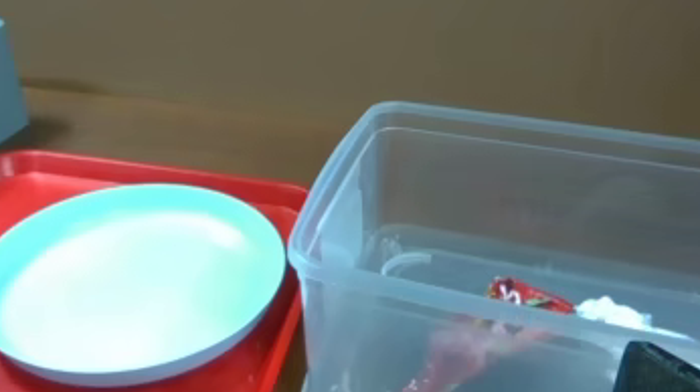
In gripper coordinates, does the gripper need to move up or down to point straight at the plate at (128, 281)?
Down.

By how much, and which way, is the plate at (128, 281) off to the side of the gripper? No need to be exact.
11 cm left.

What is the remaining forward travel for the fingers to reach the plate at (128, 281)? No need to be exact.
25 cm.

